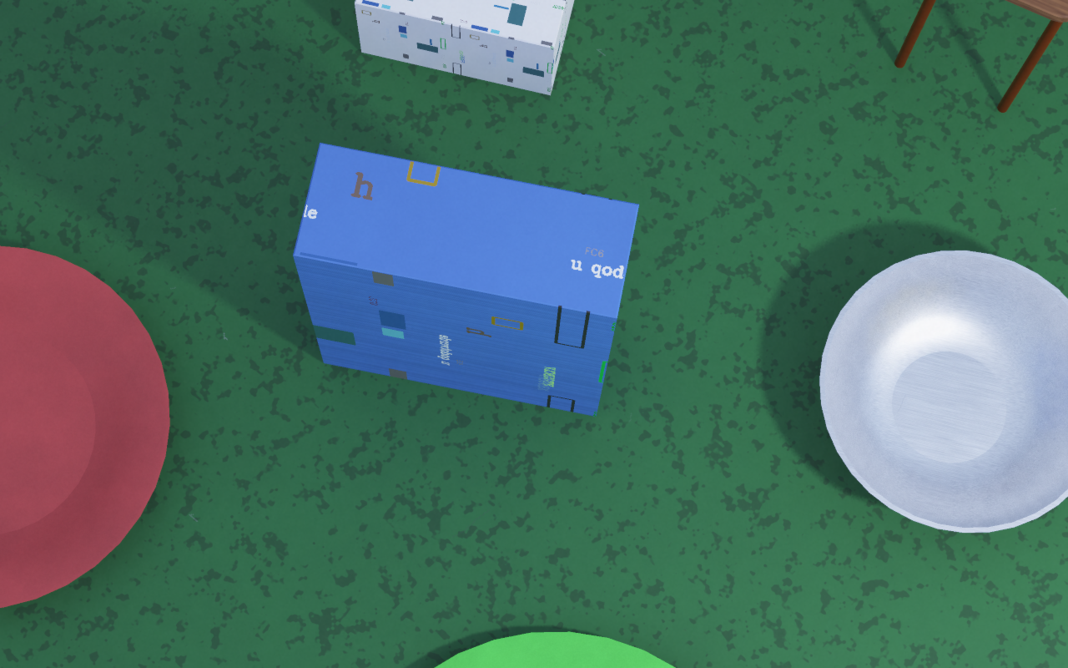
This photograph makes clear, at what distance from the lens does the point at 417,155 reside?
1.364 m

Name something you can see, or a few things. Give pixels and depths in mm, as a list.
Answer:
- box (462, 277): 1112 mm

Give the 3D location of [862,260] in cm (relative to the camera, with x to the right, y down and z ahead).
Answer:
(20.7, -4.7, 135.2)

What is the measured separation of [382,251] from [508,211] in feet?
0.227

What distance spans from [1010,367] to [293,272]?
45.1 centimetres

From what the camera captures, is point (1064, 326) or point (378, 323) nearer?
point (378, 323)

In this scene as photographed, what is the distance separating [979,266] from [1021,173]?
0.095 m

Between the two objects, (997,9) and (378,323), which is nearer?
(378,323)

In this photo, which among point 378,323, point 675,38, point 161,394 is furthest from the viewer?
point 675,38

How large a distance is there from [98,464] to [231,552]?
0.320 feet

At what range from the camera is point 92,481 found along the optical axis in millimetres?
1296

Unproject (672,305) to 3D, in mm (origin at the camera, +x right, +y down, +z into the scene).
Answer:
(87, -18, 1341)

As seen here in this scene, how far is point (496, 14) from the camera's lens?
1.307 m

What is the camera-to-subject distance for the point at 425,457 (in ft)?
4.303

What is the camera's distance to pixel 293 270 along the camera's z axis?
1342 mm

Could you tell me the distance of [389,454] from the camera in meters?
1.312

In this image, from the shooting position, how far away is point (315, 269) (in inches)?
44.49

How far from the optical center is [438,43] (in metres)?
1.338
